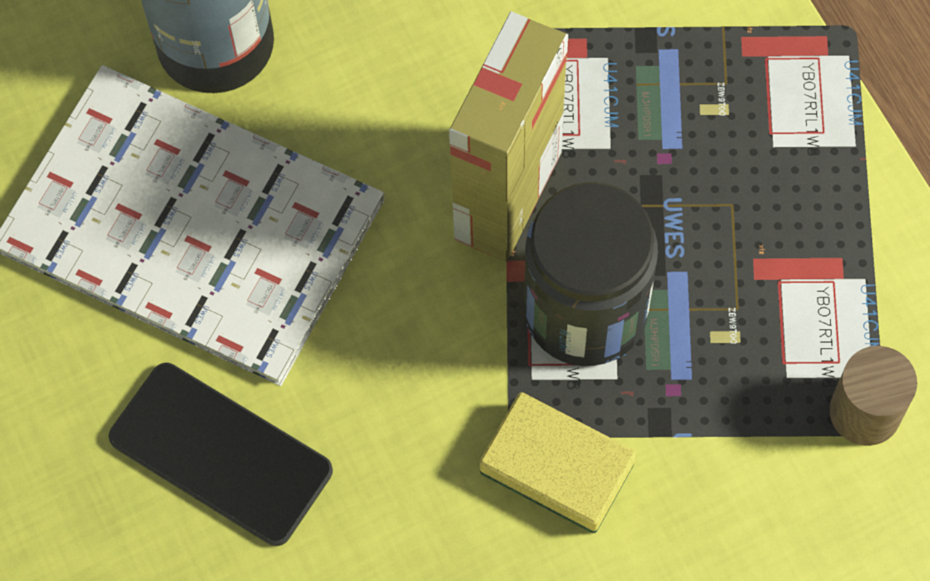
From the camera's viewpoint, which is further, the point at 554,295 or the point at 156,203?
the point at 156,203

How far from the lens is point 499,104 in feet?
4.83

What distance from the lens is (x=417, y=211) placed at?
5.399ft

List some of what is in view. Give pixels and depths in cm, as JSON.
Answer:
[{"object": "jar", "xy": [589, 274], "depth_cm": 148.1}, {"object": "phone", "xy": [221, 454], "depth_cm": 157.1}]

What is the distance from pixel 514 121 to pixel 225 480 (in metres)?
0.32

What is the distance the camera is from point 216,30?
1.60 m

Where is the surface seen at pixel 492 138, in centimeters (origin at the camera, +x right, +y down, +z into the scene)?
(1.8, -9.7, 146.3)

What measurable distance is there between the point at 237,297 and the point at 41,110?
21.6 centimetres

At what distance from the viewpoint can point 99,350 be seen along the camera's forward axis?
161.0 centimetres

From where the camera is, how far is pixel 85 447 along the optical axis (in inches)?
62.34

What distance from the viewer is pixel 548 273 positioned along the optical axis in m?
1.48

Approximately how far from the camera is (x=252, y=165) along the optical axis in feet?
5.40

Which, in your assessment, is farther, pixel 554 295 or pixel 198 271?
pixel 198 271

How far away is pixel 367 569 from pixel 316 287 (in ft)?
0.67

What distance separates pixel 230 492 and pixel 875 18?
4.428 ft

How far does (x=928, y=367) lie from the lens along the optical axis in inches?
62.83

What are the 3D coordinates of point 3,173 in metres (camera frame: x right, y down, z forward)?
(-0.335, -0.085, 1.662)

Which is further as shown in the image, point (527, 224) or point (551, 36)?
point (527, 224)
